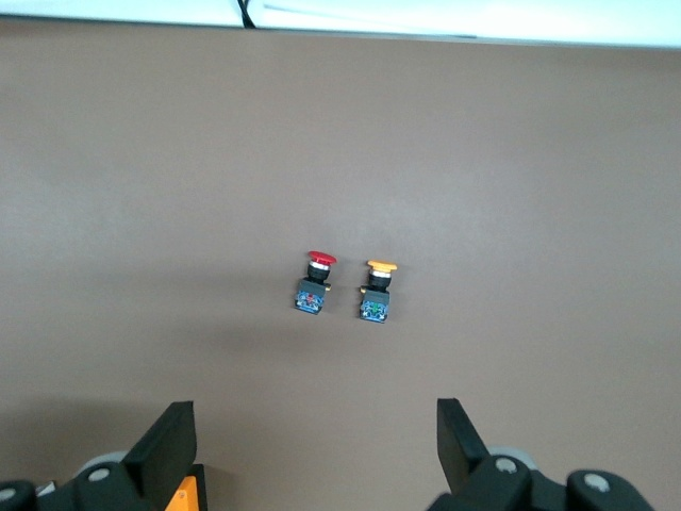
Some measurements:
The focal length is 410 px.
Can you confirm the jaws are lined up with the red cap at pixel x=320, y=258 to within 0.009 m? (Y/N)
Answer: N.
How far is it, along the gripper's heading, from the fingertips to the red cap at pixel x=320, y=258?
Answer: 36.8 cm.
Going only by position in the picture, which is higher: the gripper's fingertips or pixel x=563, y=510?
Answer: The gripper's fingertips.
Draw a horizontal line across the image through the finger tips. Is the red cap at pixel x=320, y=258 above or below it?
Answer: Above.
